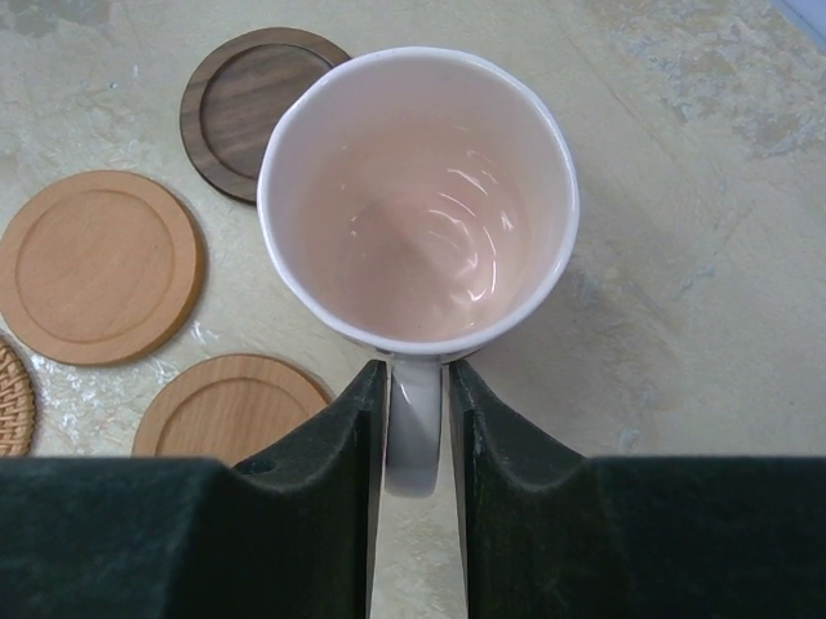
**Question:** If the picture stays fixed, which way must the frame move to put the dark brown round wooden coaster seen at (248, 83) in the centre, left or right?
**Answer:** left

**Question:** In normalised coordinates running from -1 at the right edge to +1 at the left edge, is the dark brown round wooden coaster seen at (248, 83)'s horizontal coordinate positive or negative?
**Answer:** positive

